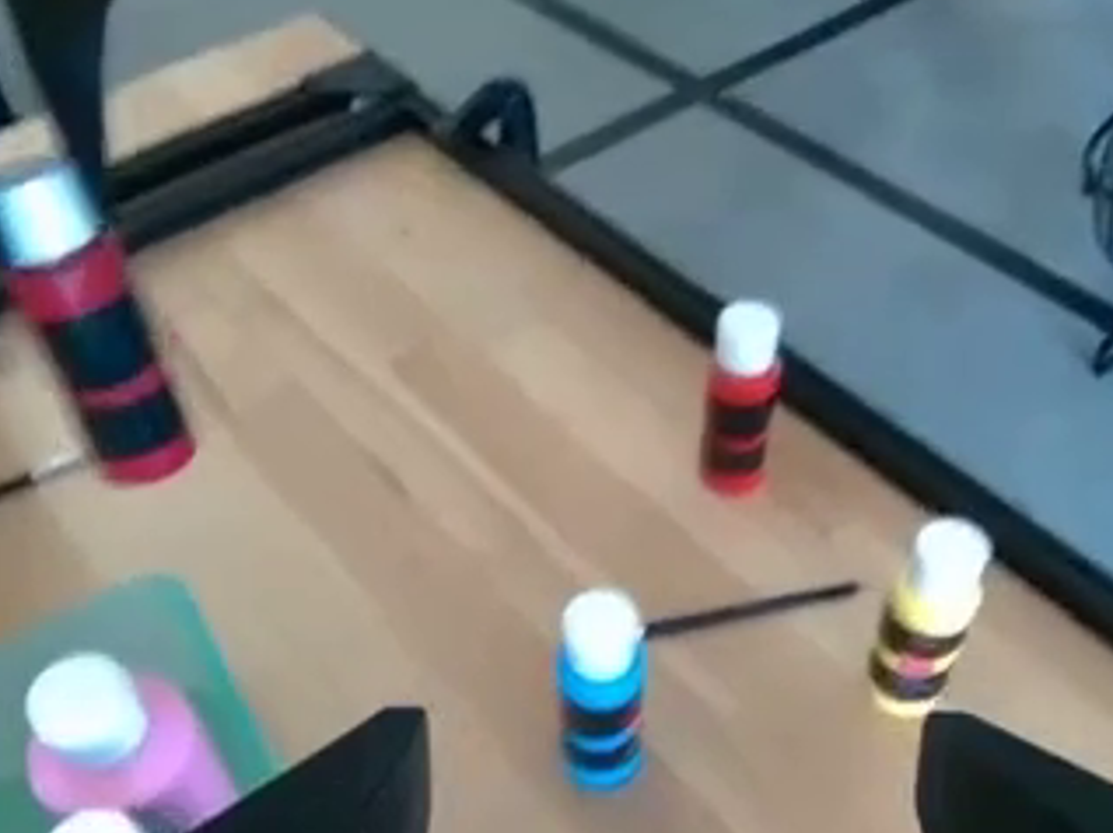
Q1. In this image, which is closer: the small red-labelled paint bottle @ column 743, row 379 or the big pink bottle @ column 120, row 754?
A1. The big pink bottle.

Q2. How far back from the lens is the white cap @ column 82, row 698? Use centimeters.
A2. 31.7 centimeters.

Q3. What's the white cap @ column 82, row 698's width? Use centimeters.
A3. 3.2 centimeters.

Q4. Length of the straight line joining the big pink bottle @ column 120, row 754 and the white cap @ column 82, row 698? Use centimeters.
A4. 1.9 centimeters.

